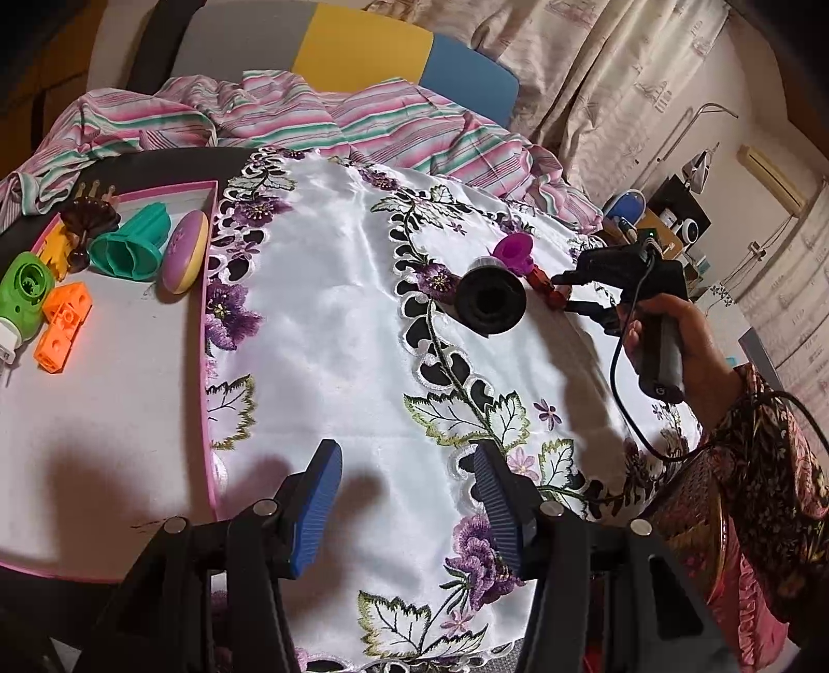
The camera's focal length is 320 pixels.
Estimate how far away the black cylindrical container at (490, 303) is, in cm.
26.6
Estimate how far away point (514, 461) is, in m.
0.197
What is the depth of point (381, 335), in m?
0.226
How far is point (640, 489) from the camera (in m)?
0.247
